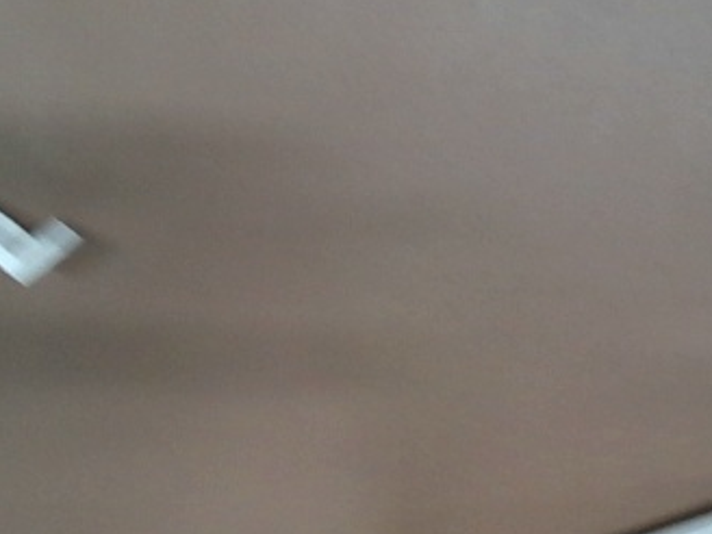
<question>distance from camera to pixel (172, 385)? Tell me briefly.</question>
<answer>The camera is separated from pixel (172, 385) by 0.420 m.</answer>
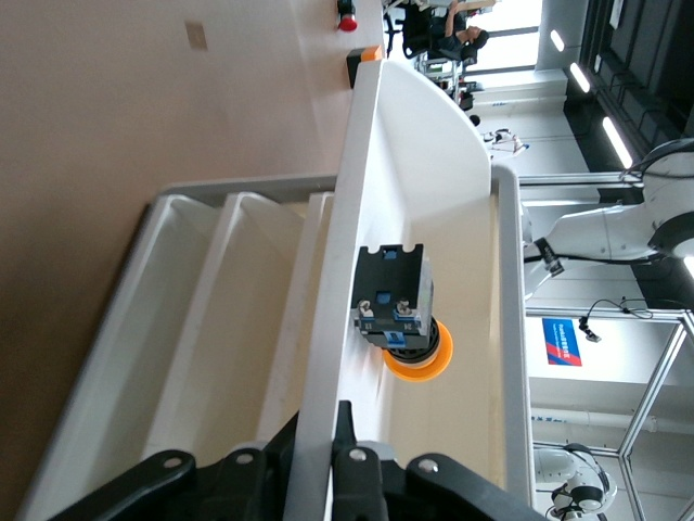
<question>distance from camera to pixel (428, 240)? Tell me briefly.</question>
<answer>The camera is separated from pixel (428, 240) by 0.299 m.</answer>
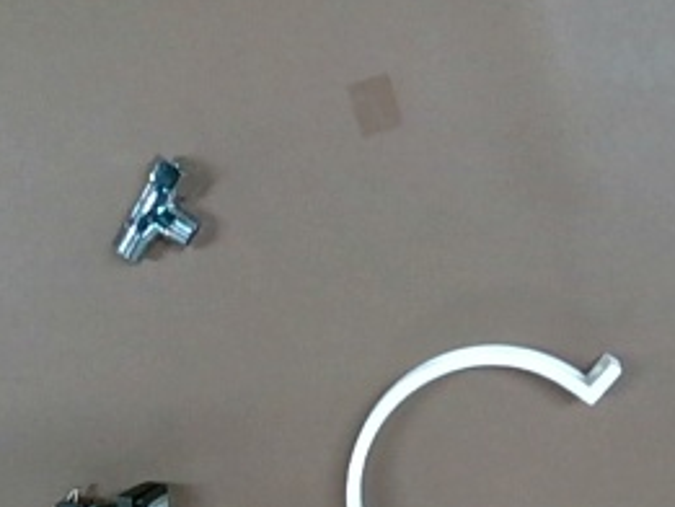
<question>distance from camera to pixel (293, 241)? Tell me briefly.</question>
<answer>The camera is separated from pixel (293, 241) by 0.561 m.</answer>
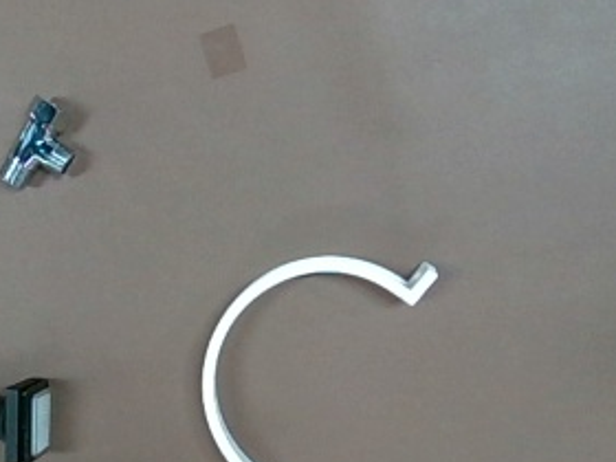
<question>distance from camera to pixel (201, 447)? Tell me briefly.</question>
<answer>The camera is separated from pixel (201, 447) by 0.559 m.</answer>
